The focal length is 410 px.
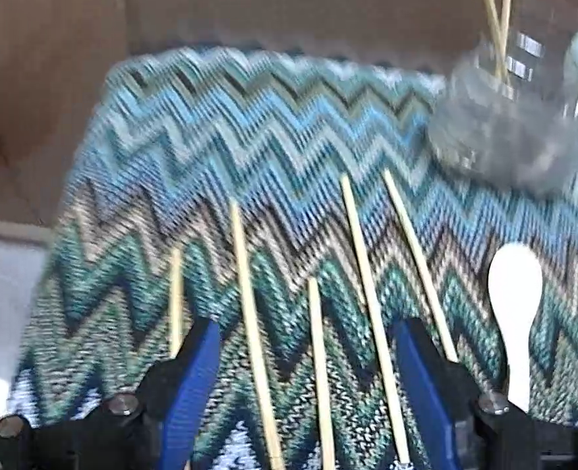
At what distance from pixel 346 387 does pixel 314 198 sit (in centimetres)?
13.1

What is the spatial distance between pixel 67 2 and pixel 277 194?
12.52 inches

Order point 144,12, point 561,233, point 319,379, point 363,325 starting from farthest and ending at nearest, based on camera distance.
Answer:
point 144,12, point 561,233, point 363,325, point 319,379

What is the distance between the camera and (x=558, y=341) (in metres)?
0.23

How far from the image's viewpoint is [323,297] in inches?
9.35

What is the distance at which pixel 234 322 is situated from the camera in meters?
0.22

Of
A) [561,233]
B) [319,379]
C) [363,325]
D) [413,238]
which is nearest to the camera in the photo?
[319,379]

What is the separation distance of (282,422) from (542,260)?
8.92 inches

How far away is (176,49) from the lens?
1.223 ft

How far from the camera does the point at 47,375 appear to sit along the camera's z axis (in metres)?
0.19

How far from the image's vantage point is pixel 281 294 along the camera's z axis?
23.6cm

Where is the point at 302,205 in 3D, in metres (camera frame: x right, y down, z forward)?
(0.009, -0.020, 0.274)

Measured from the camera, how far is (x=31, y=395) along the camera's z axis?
17.7 centimetres

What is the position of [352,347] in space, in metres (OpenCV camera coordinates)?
(0.036, 0.064, 0.221)

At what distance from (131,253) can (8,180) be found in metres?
0.52

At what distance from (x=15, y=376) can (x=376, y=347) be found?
20.8cm

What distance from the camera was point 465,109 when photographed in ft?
0.87

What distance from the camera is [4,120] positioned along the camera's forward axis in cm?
46.4

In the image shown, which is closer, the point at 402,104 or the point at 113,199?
the point at 113,199

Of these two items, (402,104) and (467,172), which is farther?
(402,104)

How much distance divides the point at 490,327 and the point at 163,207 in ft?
0.75

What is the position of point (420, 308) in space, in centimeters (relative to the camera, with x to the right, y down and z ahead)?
(8.1, 4.6, 23.9)

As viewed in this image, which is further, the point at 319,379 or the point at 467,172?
the point at 467,172
